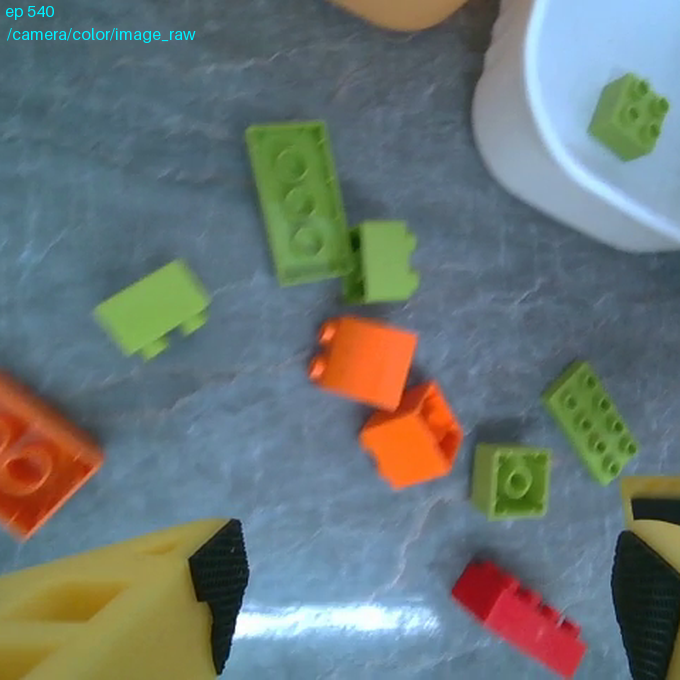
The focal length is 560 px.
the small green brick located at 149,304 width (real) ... 2.0 cm.
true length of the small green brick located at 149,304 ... 3.4 cm.
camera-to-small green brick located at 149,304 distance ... 18.8 cm.
